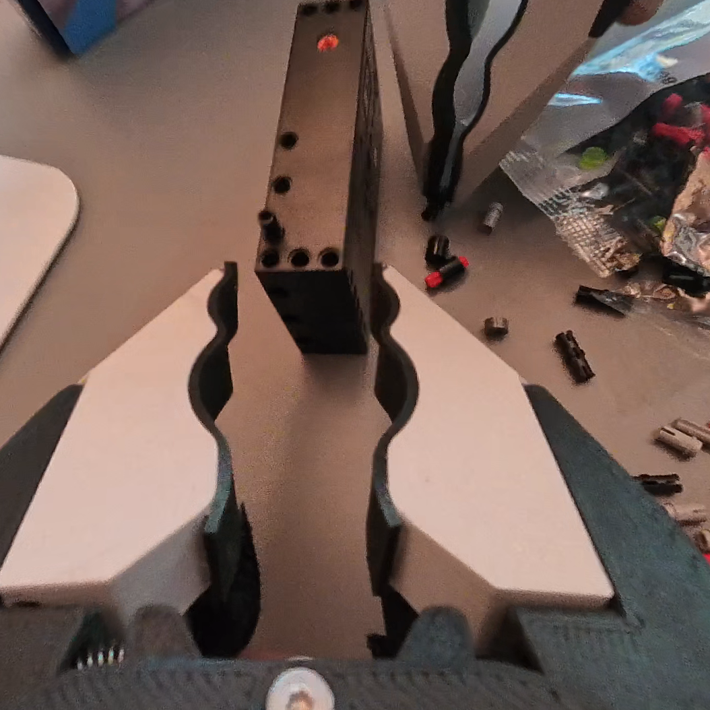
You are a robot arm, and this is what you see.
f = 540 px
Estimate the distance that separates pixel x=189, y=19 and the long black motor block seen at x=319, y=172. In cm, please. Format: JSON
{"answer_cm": 18.9}
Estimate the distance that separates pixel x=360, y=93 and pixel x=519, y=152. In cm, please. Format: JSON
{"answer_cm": 7.2}
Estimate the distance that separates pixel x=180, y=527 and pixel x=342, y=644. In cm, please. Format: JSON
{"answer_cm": 10.8}
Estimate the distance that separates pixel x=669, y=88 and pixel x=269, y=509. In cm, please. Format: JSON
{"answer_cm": 19.6}
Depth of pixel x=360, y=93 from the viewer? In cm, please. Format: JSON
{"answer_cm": 16.2}
